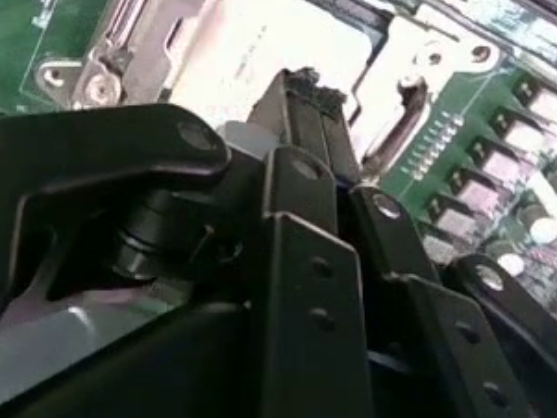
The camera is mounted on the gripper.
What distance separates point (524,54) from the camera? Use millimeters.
Approximately 188 millimeters.

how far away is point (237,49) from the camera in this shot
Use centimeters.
Its depth is about 17.5 centimeters.

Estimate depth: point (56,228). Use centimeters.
Roughly 9.6 centimeters.

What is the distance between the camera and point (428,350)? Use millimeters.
Roughly 94 millimeters.

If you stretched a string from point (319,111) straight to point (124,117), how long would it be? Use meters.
Estimated: 0.057 meters.

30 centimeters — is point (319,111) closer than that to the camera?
yes

